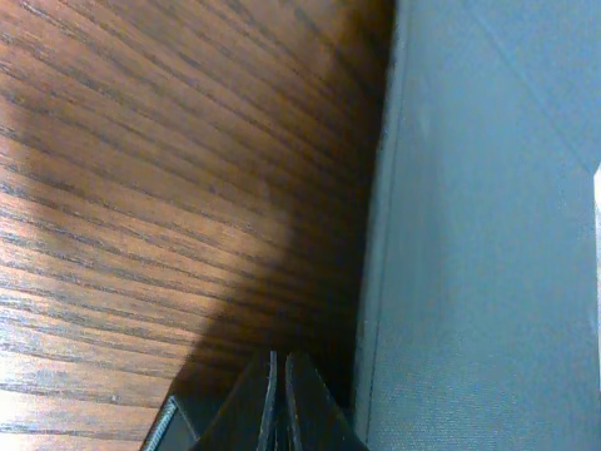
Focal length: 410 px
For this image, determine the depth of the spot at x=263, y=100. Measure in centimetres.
Approximately 12.1 cm
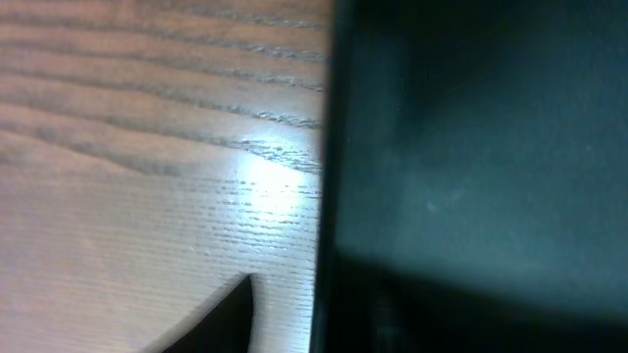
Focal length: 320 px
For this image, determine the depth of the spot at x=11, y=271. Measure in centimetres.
Approximately 18.6 cm
